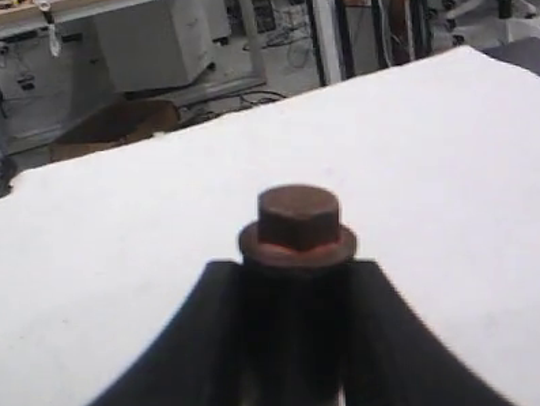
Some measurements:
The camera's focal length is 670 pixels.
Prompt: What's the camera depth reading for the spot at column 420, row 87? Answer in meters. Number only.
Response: 0.676

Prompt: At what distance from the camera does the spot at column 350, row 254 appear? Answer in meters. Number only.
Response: 0.110

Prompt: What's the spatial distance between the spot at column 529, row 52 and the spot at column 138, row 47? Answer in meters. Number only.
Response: 2.743

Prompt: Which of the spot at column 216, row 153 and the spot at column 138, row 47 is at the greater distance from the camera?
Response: spot at column 138, row 47

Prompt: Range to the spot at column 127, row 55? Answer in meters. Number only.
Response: 3.251

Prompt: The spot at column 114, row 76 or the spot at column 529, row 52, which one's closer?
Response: spot at column 529, row 52

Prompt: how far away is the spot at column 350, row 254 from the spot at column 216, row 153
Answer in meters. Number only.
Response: 0.542

